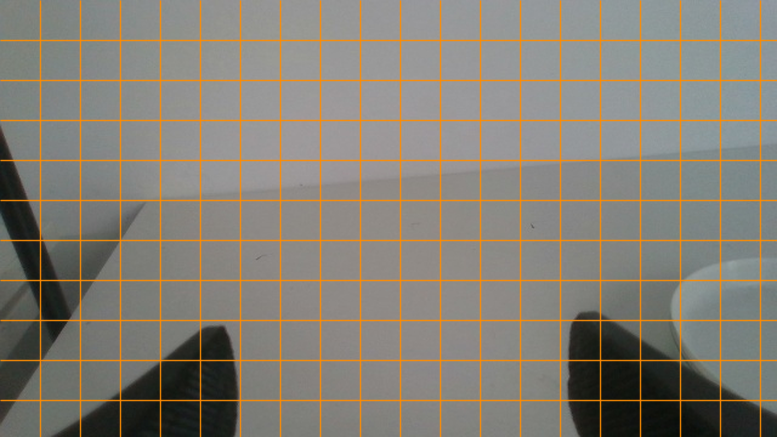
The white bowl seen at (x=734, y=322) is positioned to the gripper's right.
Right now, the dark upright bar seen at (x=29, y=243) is 38 centimetres from the gripper tips.
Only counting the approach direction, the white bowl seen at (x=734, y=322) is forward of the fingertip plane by 22 centimetres.
